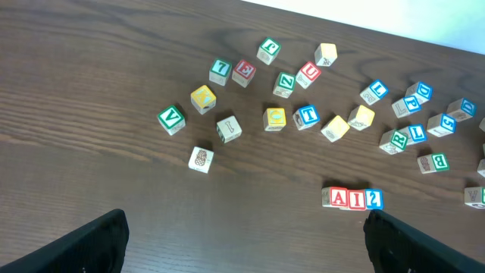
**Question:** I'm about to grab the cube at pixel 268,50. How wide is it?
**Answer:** Somewhere near 3.4 centimeters.

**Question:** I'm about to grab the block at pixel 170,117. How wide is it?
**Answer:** Somewhere near 3.3 centimeters.

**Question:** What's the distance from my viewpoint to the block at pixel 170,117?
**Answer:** 37.3 centimeters, roughly.

